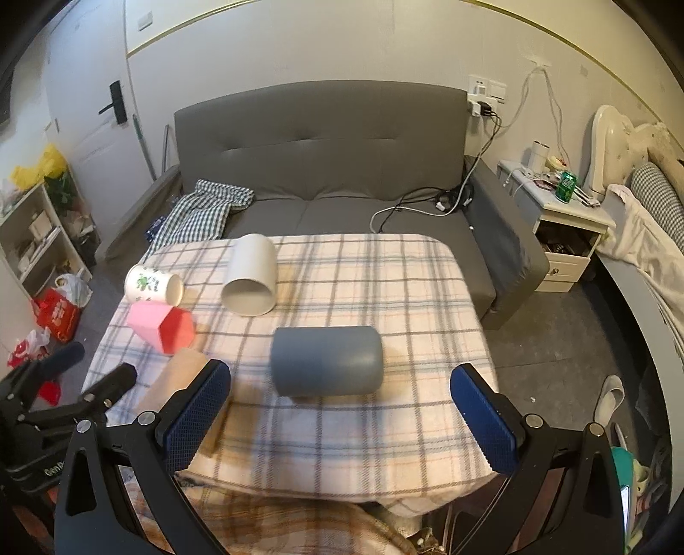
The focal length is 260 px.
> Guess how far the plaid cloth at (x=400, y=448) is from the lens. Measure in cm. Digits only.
21.8
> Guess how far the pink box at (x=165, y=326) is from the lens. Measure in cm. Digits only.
26.0
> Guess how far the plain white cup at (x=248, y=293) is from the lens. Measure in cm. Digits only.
33.5
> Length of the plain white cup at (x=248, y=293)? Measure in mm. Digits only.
113
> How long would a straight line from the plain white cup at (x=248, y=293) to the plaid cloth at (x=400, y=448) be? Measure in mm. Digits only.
262
